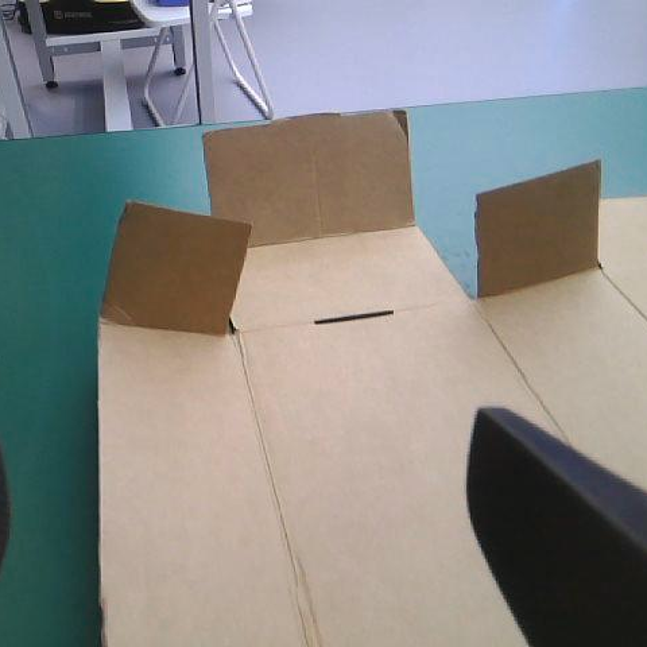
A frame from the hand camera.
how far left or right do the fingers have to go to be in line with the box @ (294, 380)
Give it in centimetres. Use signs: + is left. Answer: -4.5
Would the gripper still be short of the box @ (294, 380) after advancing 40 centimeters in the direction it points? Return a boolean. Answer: false
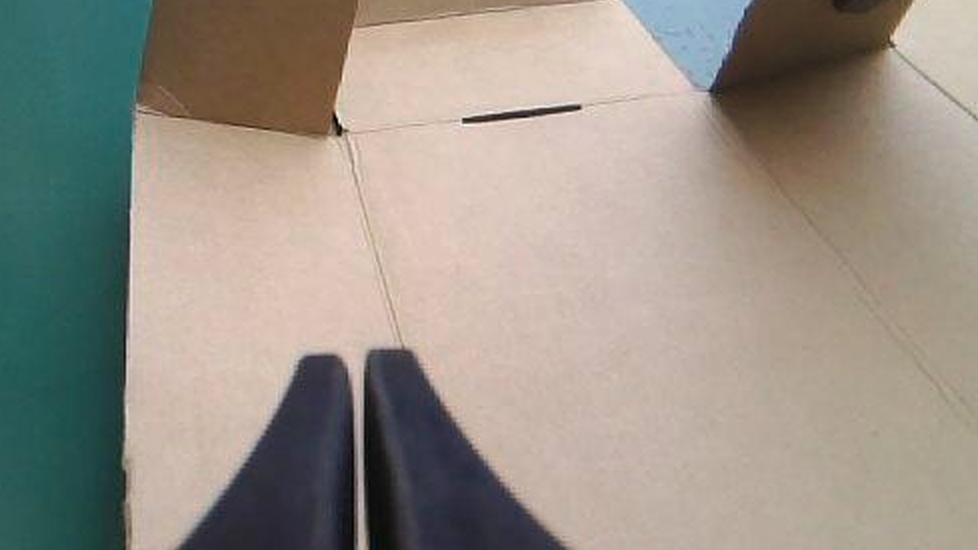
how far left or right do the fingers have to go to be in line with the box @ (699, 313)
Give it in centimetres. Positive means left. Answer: -13.1
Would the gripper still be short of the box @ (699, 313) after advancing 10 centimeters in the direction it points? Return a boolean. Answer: true
